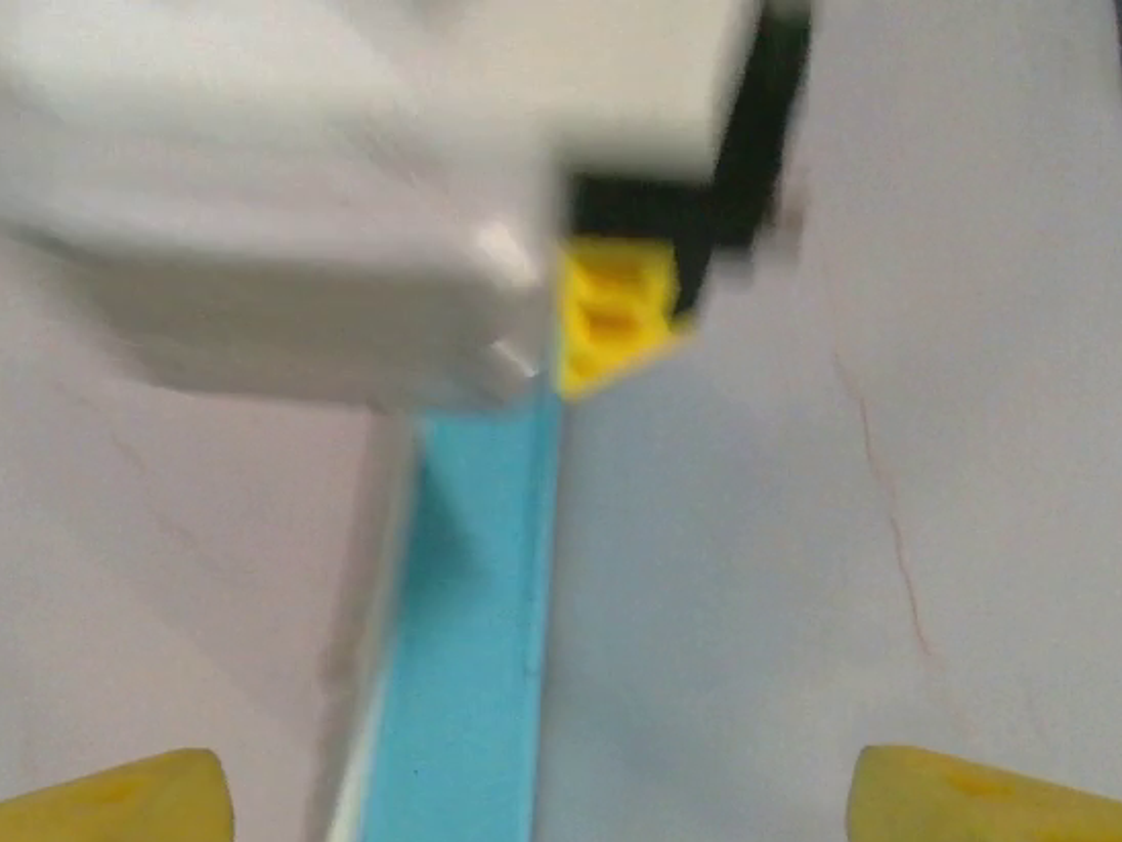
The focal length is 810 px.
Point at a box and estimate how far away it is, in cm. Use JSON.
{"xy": [463, 718], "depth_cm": 12.6}
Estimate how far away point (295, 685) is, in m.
0.300
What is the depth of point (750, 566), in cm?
24.5
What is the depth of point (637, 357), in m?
0.155
